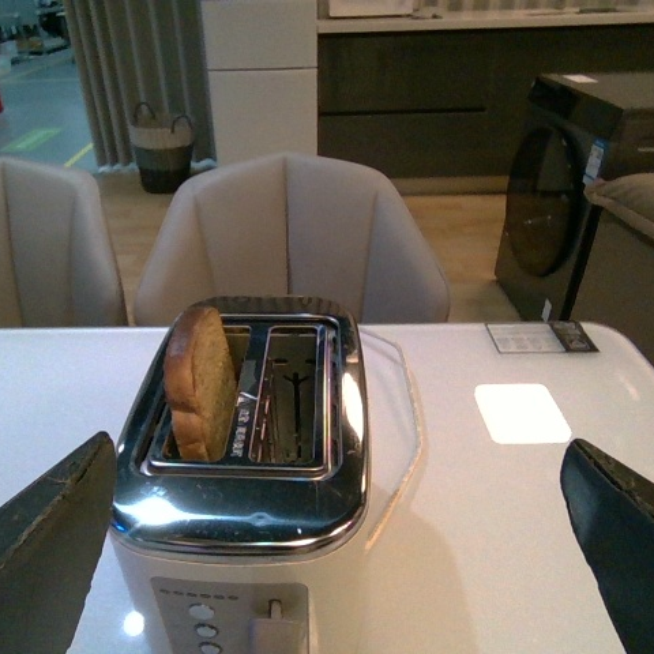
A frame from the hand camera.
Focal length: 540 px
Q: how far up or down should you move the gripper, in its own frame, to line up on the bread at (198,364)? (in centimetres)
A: Move 11.9 cm down.
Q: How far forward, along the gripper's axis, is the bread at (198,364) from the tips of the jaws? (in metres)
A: 0.211 m from the fingertips.
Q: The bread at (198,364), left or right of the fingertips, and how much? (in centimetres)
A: It's 6.9 cm left.
